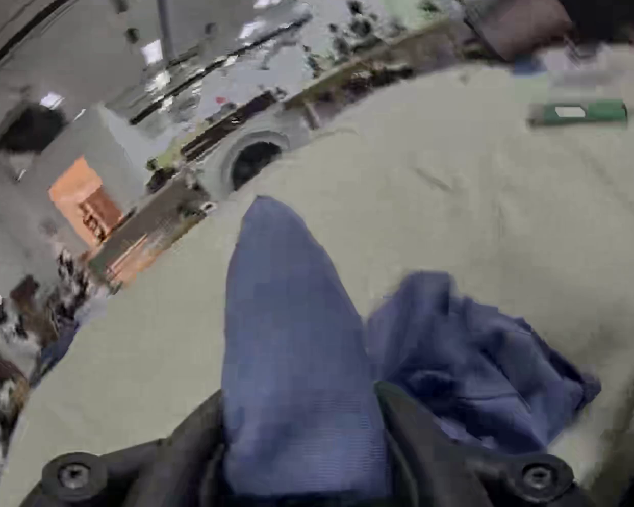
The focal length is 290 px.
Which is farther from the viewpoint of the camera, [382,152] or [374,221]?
[382,152]

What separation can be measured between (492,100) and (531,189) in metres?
0.34

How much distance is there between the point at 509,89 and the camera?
46.5 cm

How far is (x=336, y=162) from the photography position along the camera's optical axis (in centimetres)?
63.4

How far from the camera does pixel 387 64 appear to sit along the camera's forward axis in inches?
144.36

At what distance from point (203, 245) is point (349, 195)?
1.413 ft

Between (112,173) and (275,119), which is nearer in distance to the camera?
(275,119)

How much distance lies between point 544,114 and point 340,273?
0.40 meters

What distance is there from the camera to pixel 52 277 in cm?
397.8

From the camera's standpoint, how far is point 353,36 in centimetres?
359.7

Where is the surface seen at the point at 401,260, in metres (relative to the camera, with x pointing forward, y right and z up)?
(0.292, 0.087, -0.008)

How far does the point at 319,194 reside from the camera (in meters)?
0.54

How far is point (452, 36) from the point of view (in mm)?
1749

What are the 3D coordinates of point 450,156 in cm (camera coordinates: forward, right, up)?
(39.4, 20.3, 14.3)

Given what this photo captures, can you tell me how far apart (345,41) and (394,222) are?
5.58m

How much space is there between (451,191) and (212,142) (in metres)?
1.25

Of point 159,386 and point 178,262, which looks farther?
point 178,262

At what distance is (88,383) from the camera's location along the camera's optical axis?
44.1 cm

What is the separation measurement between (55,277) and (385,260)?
6.27 m

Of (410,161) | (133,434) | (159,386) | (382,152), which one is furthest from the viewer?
(382,152)

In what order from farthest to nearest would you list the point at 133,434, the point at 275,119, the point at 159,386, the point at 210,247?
1. the point at 275,119
2. the point at 210,247
3. the point at 159,386
4. the point at 133,434

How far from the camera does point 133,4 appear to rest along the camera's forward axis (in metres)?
4.22

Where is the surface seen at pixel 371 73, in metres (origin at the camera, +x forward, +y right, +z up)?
(3.867, 0.876, 2.766)
